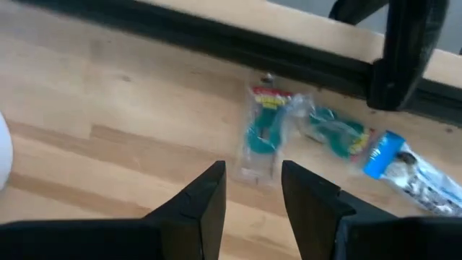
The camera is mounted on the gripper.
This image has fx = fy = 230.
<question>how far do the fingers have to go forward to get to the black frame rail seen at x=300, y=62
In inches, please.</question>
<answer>The black frame rail seen at x=300, y=62: 2.2 inches.</answer>
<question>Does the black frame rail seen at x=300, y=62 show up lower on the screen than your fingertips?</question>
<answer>No.</answer>
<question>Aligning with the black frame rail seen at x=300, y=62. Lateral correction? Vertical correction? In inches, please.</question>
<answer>The offset is 1.2 inches to the right and 1.7 inches up.</answer>
